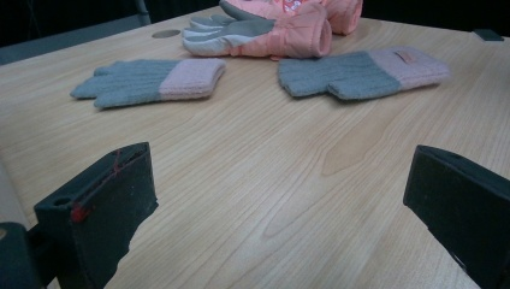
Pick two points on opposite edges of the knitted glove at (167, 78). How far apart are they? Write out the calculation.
True span ≈ 15.8 cm
Opposite edges: (76, 88), (221, 73)
Span in the image = √((221 − 76)² + (88 − 73)²) = 146 px
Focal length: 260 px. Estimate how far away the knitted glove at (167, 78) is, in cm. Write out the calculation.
Depth = focal length × true span ÷ span in the image = 260 × 15.8 ÷ 146 = 28.1 cm
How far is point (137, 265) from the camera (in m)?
0.13
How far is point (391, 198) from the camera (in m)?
0.15
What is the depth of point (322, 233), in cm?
14.0
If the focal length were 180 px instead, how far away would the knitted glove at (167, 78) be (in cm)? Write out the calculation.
Depth = focal length × true span ÷ span in the image = 180 × 15.8 ÷ 146 = 19.5 cm
